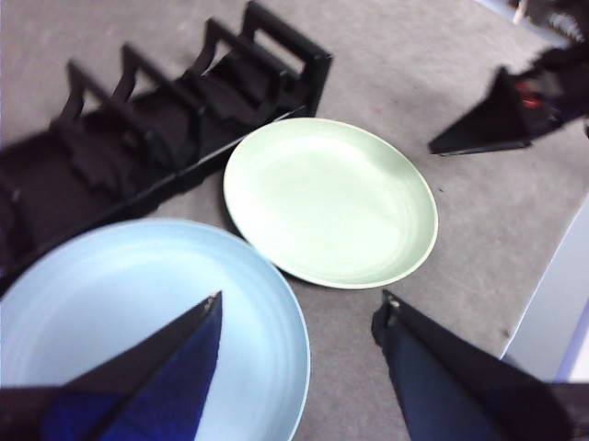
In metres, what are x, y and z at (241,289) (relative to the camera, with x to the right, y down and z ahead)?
(-0.046, 0.053, 0.321)

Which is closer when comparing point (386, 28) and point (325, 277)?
point (325, 277)

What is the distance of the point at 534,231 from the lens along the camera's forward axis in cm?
44.0

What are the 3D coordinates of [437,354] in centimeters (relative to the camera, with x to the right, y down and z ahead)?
(2.6, 2.6, 8.1)

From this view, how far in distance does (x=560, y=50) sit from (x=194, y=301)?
0.343 meters

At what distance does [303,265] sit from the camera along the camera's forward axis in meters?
0.350

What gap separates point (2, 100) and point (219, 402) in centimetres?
44.7

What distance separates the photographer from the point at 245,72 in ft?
1.444

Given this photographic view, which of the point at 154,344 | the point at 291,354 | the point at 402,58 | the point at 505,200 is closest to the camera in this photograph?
the point at 154,344

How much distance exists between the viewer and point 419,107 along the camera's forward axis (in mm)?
531

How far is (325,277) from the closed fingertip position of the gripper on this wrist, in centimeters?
21.4

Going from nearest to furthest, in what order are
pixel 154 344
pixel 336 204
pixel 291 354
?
1. pixel 154 344
2. pixel 291 354
3. pixel 336 204

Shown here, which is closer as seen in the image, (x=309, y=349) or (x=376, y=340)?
(x=376, y=340)

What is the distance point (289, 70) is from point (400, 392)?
1.317 ft

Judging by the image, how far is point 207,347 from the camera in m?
0.096

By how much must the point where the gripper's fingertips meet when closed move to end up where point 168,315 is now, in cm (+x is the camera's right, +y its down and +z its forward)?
(-9.7, 4.3, 17.5)

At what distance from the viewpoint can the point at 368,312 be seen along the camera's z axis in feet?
1.119

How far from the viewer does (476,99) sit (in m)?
0.570

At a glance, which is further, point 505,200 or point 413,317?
point 505,200

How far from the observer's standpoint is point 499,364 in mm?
76

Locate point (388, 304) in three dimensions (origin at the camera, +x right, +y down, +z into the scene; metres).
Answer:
(0.022, 0.021, 0.107)

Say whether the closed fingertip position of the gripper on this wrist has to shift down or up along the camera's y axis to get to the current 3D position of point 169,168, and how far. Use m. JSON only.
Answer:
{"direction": "up", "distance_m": 0.072}

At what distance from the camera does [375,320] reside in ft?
0.383

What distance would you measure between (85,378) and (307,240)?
30.3cm

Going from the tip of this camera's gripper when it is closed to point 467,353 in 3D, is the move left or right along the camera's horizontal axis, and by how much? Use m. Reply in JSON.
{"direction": "right", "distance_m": 0.032}

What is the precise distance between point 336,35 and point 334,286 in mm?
410

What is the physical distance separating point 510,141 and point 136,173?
0.299m
